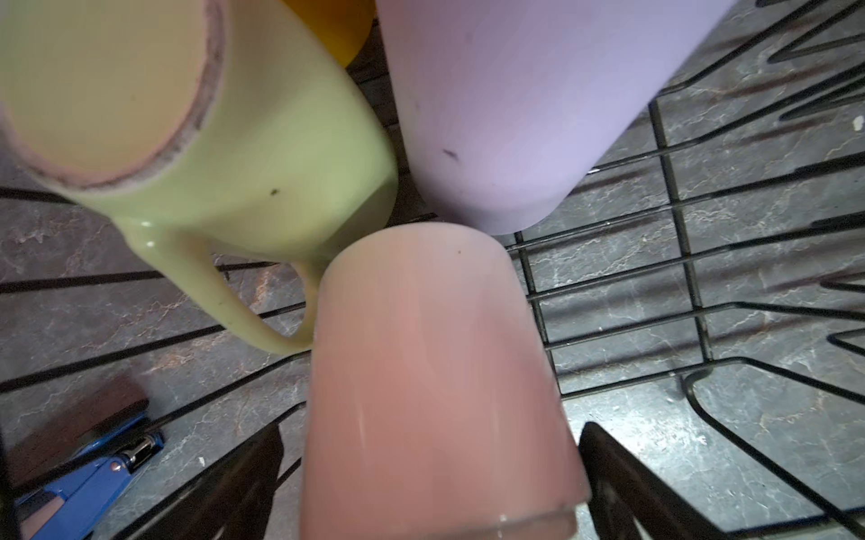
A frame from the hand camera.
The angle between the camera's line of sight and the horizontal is 86 degrees.
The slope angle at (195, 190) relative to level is 73 degrees.
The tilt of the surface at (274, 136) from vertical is 14 degrees.
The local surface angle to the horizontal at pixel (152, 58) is 2 degrees.
